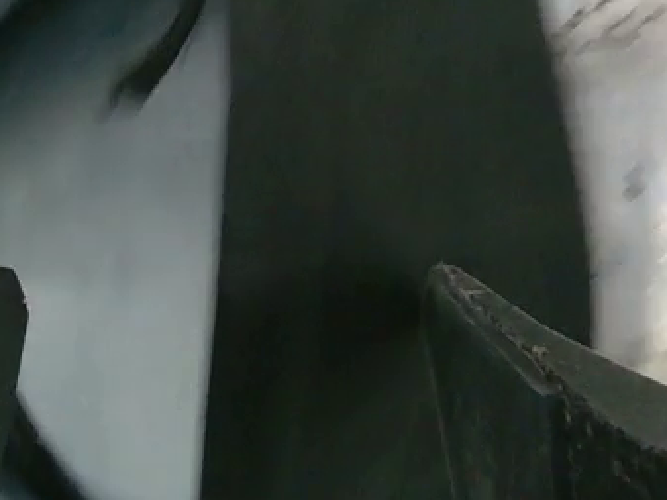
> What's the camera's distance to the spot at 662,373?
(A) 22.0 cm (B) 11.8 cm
A
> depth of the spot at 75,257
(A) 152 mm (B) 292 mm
B
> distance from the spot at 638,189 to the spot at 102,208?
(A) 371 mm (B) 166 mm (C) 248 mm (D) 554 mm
B
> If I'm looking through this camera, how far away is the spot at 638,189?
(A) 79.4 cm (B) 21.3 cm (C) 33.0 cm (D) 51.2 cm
B
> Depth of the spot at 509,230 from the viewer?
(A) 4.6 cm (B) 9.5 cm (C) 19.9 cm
C
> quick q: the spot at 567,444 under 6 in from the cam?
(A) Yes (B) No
A
